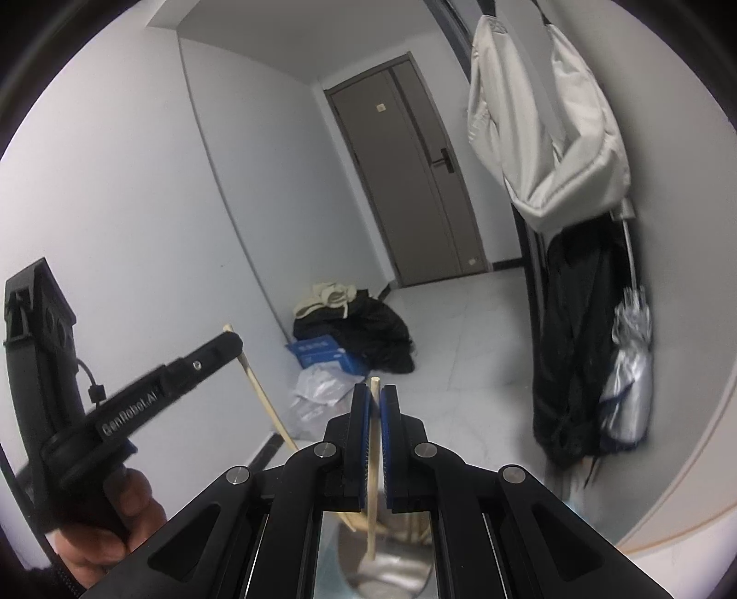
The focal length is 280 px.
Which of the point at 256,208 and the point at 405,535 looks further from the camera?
the point at 256,208

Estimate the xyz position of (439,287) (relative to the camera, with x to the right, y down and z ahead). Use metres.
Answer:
(0.533, -0.272, 2.353)

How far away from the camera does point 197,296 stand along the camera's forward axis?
982 mm

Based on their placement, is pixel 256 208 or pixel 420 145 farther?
pixel 420 145

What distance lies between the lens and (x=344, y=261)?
6.667ft

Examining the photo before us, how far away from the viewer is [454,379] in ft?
4.104

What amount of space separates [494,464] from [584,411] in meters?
0.568

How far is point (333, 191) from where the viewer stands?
2020 mm

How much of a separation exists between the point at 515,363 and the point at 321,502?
1.295 meters

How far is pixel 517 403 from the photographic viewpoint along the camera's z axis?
97.0 centimetres

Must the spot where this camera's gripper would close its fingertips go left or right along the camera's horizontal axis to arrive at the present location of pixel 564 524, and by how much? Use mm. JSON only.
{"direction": "right", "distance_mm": 44}

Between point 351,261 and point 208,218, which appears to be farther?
point 351,261

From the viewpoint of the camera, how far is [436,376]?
132.6 cm

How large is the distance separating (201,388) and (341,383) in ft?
2.030

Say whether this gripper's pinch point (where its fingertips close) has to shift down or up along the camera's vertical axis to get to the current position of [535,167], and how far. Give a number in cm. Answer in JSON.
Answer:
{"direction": "up", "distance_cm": 21.2}

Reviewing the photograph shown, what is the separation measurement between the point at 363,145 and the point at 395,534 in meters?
2.556

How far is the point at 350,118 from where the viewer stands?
201.2 cm

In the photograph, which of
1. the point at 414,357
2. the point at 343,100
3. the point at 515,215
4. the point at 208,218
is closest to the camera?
the point at 515,215

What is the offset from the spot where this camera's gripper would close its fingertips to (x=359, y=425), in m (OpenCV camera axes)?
(-0.007, -0.001, -0.039)

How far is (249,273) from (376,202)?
1504 mm

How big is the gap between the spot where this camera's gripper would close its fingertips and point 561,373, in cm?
32.8

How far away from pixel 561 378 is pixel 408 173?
87.01 inches

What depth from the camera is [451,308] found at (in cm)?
190.8

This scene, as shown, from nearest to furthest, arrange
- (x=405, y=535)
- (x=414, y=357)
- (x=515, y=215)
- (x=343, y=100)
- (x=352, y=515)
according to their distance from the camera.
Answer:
(x=405, y=535), (x=352, y=515), (x=515, y=215), (x=414, y=357), (x=343, y=100)

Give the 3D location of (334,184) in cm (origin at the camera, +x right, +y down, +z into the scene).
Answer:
(-33.0, -106.4, 203.9)

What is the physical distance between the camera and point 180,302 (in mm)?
909

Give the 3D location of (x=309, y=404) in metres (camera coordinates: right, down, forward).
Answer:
(-0.309, 0.395, 1.249)
